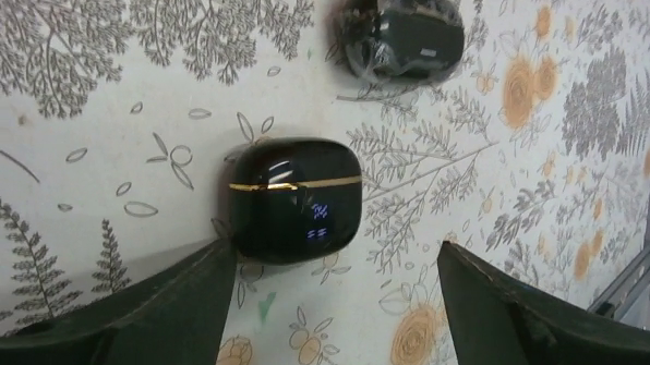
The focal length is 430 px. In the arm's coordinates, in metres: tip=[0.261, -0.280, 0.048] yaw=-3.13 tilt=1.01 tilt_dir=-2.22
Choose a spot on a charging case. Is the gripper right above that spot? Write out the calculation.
Charging case: at (293, 196)
Where the gripper would land: (331, 250)
Offset right in the picture ≈ -0.016 m
Offset up in the picture ≈ 0.021 m
Picture right, in the arm's axes = (cos(yaw), sin(yaw)) = (cos(-3.13), sin(-3.13)) = (-1.000, -0.012)
Picture up, in the arm's axes = (-sin(yaw), cos(yaw)) = (0.012, -1.000)
Move = offset right × picture right + offset up × picture up = -0.016 × (-1.000, -0.012) + 0.021 × (0.012, -1.000) = (0.016, -0.021) m
Goal = tip + move = (0.261, -0.280) + (0.016, -0.021) = (0.277, -0.301) m
Distance to move = √(0.016² + (-0.021)²) = 0.026 m
Lined up (within 0.02 m)? 0.026 ≥ 0.02, so no
